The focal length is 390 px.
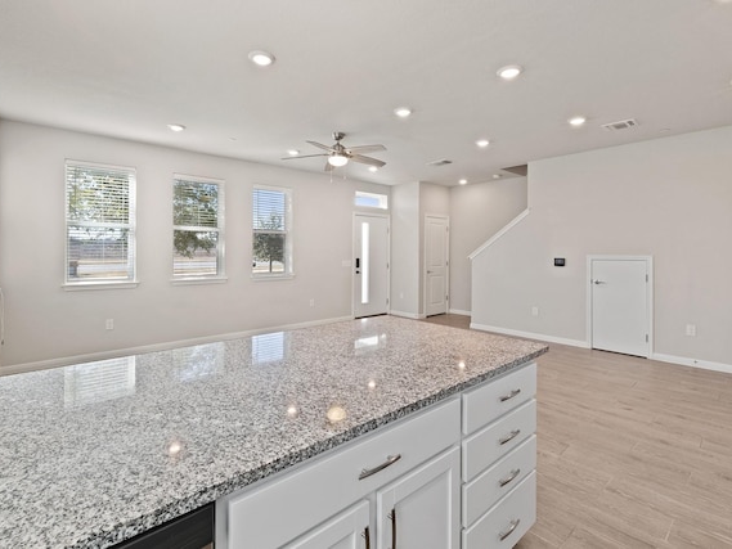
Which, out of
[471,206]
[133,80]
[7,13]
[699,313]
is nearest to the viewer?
[7,13]

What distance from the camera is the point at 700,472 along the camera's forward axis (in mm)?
2349

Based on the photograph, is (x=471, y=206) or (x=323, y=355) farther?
(x=471, y=206)

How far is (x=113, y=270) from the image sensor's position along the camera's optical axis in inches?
188

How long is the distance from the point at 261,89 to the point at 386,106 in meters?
1.14

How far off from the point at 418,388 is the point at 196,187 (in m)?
5.18

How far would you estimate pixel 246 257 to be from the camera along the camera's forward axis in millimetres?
5876

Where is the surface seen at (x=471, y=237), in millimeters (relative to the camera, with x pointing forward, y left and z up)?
(7879, -2142, 758)

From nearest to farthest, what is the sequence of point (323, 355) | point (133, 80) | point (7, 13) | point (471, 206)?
point (323, 355), point (7, 13), point (133, 80), point (471, 206)

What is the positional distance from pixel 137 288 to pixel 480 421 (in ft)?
16.0

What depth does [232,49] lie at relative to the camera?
2.67 metres

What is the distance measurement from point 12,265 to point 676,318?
7.48 meters

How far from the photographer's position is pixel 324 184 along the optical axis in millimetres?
6796

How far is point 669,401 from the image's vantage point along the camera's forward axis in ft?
11.3

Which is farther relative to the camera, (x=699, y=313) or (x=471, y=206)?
(x=471, y=206)

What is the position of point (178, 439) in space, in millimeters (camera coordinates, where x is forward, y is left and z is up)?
(854, 419, -367)

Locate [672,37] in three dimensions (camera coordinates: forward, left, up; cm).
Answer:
(252, -198, 153)

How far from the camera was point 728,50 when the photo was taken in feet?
8.78

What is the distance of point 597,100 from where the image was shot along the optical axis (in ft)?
11.5

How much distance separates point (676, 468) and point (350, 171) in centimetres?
561

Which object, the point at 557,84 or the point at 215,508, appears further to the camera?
the point at 557,84

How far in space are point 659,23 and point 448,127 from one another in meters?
2.09

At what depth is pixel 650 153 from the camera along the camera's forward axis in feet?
15.4
